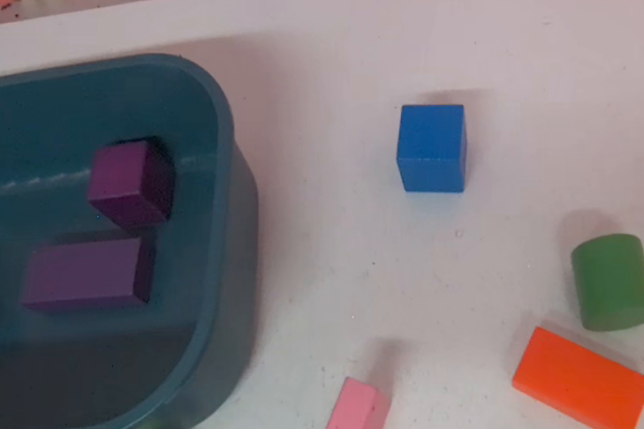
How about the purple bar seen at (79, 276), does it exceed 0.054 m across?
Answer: nope
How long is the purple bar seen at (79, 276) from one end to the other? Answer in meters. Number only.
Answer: 0.066
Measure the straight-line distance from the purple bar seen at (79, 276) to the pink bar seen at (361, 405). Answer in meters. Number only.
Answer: 0.164
